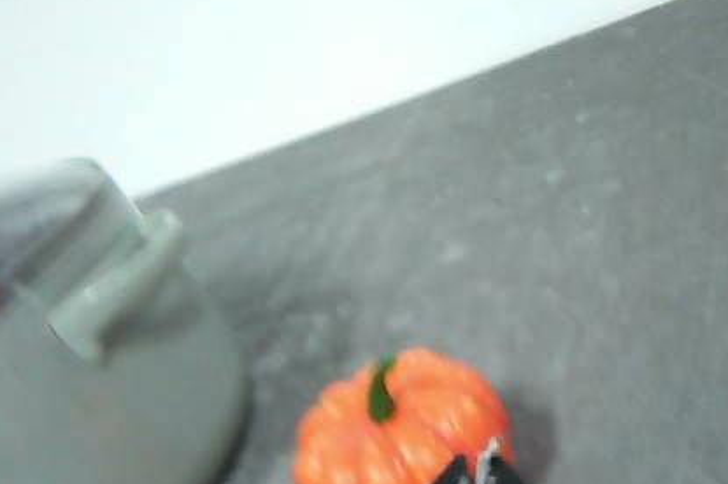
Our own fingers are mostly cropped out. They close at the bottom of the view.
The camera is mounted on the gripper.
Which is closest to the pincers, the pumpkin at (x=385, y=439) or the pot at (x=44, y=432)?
The pumpkin.

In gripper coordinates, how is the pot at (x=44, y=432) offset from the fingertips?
Left 16.1 cm, down 7.4 cm and forward 14.7 cm.

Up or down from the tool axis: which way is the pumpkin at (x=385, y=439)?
Down.

